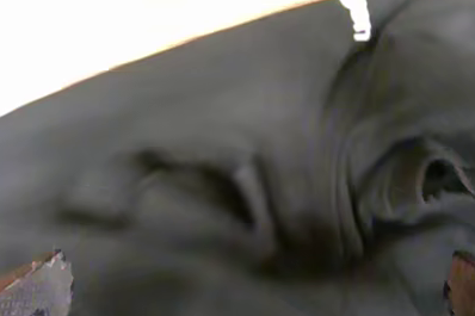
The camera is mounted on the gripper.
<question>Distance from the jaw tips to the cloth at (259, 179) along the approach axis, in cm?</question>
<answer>6.9 cm.</answer>
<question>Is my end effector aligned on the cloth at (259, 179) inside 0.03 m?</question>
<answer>yes</answer>
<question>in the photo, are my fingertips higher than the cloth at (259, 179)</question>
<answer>No.</answer>
